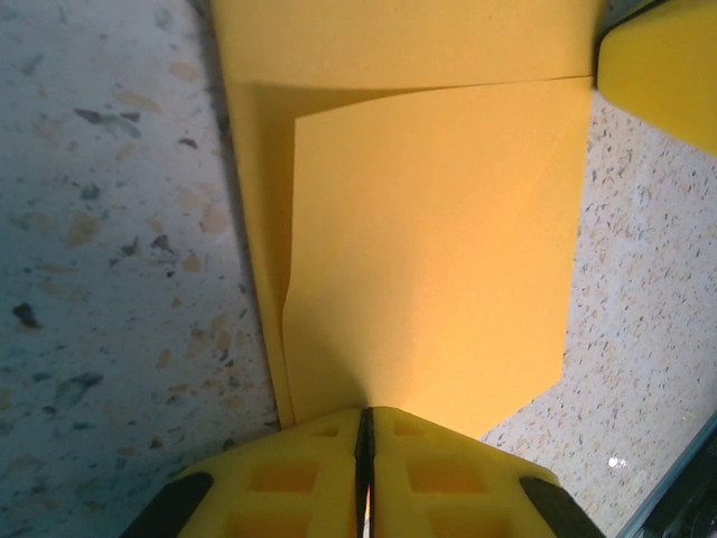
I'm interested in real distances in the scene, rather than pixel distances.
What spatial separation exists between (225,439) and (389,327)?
3.7cm

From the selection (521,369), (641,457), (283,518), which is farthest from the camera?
(641,457)

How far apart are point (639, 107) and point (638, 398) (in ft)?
0.48

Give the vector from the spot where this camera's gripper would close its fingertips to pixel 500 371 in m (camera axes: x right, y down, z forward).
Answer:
(0.038, -0.006, 0.026)

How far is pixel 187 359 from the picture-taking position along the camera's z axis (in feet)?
0.22

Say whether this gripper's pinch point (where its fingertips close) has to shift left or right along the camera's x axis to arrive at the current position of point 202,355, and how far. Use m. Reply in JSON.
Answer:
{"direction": "left", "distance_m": 0.026}

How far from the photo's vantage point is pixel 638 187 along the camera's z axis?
0.14 meters

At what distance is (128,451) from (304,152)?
0.173 ft

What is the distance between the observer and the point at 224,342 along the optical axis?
2.74 inches

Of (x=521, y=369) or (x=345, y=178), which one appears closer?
(x=345, y=178)

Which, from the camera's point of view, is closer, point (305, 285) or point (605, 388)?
point (305, 285)

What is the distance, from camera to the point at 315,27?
0.06m

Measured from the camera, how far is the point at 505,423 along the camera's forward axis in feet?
0.43

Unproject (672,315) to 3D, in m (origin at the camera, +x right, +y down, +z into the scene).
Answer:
(0.137, 0.021, 0.189)

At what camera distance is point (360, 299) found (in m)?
0.08

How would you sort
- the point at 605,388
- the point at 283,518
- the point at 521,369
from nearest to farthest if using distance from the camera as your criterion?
the point at 283,518 → the point at 521,369 → the point at 605,388

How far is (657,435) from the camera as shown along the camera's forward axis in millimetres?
227

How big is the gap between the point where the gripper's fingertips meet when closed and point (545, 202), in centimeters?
7.0

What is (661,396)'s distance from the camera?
212 mm

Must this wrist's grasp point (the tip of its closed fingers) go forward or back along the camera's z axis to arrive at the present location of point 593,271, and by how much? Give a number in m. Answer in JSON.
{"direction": "forward", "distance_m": 0.042}

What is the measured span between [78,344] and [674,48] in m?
0.12

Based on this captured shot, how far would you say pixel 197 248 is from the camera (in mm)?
63

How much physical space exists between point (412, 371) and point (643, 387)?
0.15m

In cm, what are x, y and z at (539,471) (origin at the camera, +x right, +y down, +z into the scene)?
(2.7, 3.0, 6.3)

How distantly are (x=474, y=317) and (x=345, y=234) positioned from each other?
46 mm

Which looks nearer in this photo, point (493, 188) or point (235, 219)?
point (235, 219)

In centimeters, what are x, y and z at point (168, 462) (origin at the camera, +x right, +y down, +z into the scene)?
(-3.1, 3.1, 7.0)
